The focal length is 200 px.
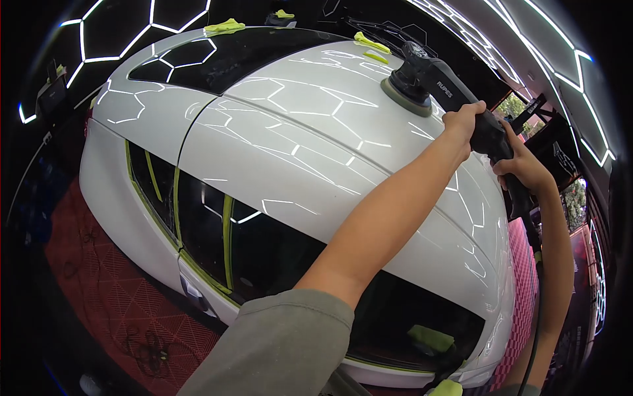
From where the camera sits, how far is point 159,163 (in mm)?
292

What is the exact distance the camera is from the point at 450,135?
20.4 centimetres

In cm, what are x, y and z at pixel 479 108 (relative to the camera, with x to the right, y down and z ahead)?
(25.5, -15.2, 20.8)

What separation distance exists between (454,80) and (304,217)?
361 mm

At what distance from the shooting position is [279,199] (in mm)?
287

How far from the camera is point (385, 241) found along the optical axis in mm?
168

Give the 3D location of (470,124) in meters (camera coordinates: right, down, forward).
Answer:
(0.220, -0.115, 0.206)

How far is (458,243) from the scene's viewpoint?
1.140ft

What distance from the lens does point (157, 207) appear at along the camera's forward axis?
0.368 meters

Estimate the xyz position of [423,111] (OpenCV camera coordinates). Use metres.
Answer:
(0.248, -0.217, 0.379)

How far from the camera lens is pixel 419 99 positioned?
35.9 centimetres

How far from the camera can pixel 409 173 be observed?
19.3 cm

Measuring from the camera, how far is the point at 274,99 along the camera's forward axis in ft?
4.530
